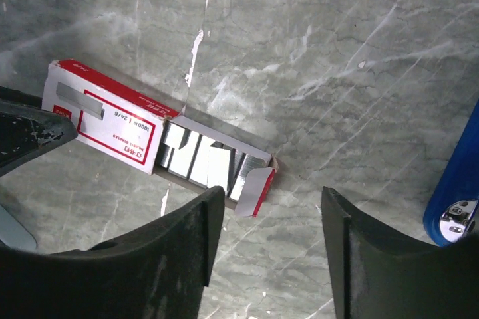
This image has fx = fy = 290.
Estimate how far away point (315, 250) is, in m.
0.19
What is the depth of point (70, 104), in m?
0.16
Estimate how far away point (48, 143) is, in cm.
15.0
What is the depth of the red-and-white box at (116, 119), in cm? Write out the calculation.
True size: about 6.9 cm
Edge pixels: (45, 84), (159, 141)
Apparent size = sqrt((159 - 45)^2 + (141 - 84)^2) = 127 px
Depth = focal length * true size / apparent size = 290 * 6.9 / 127 = 15.8 cm
